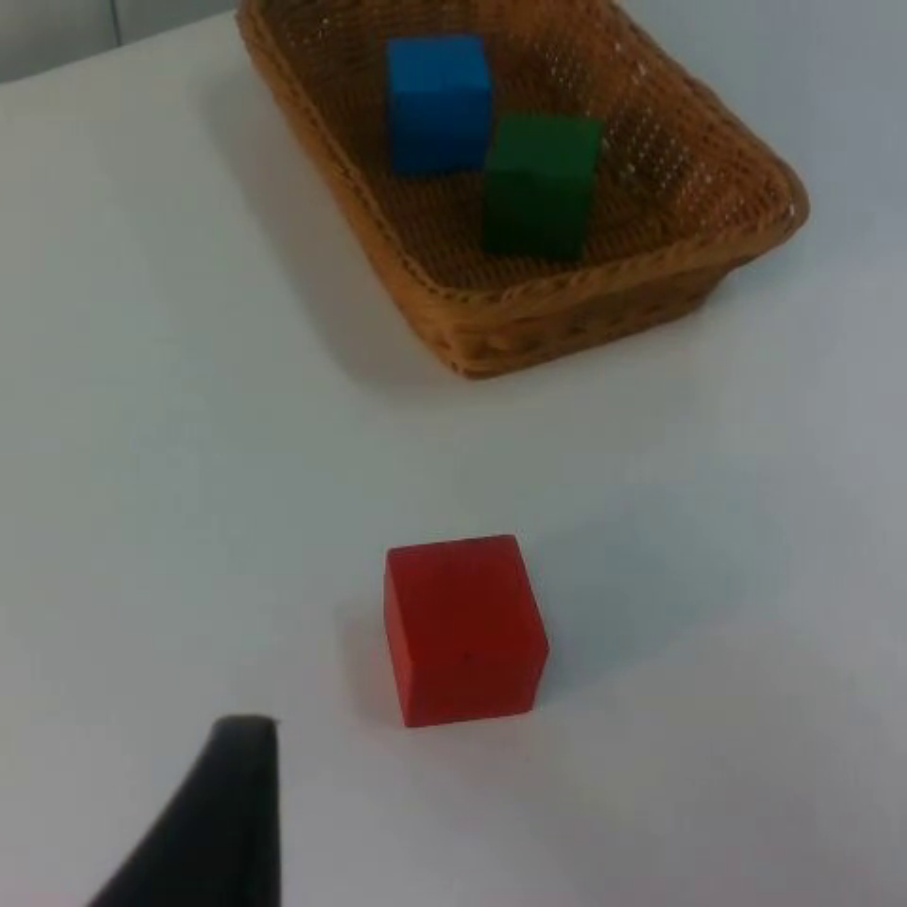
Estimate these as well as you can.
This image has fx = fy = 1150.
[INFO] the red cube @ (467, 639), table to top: 4.9 cm.
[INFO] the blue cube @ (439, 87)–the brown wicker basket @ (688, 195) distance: 13.7 cm.
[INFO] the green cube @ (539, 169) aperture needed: 4.9 cm.
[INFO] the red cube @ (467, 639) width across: 5.6 cm.
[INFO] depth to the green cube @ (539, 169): 54.6 cm.
